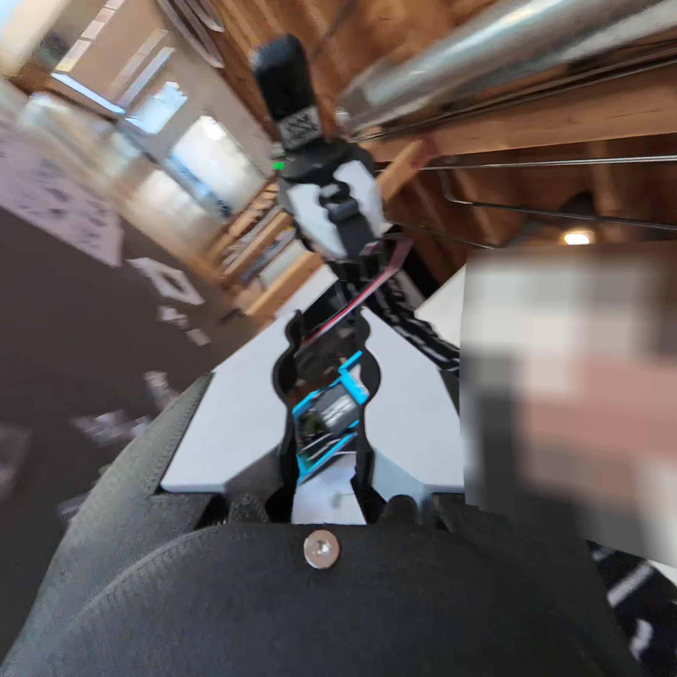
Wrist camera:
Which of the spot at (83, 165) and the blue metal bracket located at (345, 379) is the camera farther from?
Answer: The spot at (83, 165) is more distant.
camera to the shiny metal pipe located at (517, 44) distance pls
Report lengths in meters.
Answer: About 1.450 meters.
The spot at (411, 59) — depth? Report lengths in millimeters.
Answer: The camera is 2198 millimeters from the spot at (411, 59).
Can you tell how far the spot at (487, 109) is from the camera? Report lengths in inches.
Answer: About 85.8 inches.
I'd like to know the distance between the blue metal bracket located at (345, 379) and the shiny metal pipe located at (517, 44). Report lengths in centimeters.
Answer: roughly 202.4 centimeters
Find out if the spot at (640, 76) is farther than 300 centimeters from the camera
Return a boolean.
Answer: false
